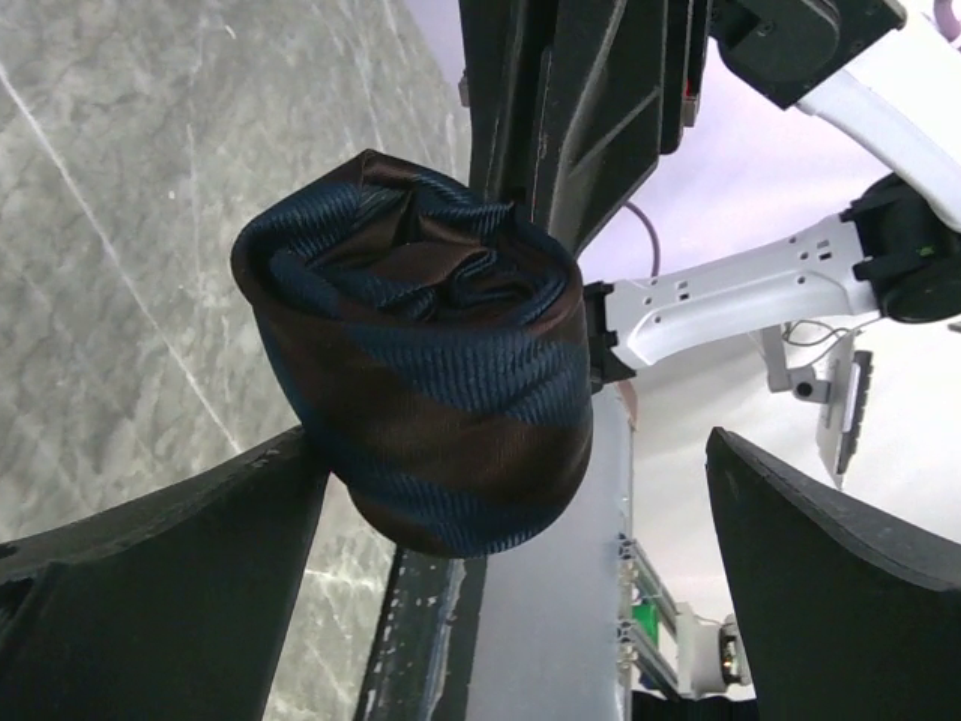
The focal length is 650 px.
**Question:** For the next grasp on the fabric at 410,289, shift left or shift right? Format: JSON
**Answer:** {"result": "left"}

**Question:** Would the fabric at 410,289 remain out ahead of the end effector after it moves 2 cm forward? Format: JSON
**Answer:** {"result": false}

